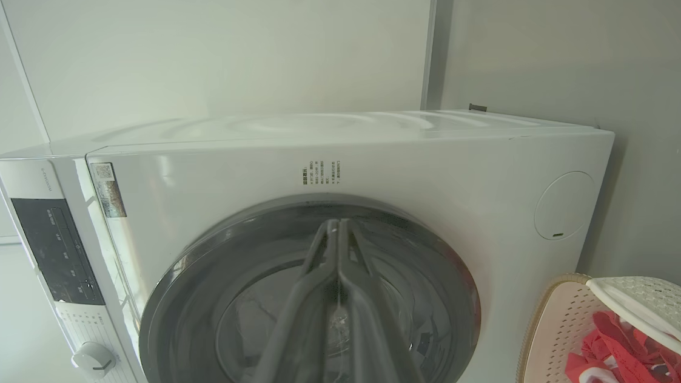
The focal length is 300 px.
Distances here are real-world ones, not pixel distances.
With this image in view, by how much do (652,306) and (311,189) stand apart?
1.345 ft

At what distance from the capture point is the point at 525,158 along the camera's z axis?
41.4 cm

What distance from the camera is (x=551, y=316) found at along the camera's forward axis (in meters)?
0.41

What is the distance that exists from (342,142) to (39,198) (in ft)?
1.37

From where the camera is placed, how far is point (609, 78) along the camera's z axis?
0.47 metres

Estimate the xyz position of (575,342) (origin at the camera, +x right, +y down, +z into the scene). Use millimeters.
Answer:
(358, 227, 415)

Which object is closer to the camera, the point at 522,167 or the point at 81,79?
the point at 522,167

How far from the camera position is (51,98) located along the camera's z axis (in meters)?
0.90

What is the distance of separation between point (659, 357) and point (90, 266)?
29.78 inches

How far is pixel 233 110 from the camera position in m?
0.97

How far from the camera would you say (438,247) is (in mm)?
398

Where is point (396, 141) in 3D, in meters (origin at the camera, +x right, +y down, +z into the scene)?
(0.071, -0.063, 0.385)

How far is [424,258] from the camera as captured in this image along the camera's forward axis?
0.41 metres

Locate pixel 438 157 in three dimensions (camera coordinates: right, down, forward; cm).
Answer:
(12.9, -4.5, 39.6)

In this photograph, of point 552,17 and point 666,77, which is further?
point 552,17

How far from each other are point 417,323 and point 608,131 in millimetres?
413

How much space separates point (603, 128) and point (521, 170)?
0.645ft

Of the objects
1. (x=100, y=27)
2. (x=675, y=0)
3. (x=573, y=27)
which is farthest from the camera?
(x=100, y=27)

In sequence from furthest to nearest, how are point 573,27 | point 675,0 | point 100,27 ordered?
point 100,27 → point 573,27 → point 675,0

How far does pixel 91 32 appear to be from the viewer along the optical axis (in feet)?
2.83

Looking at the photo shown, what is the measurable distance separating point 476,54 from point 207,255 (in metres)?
0.87

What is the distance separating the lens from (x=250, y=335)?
462mm

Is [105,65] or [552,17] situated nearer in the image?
[552,17]
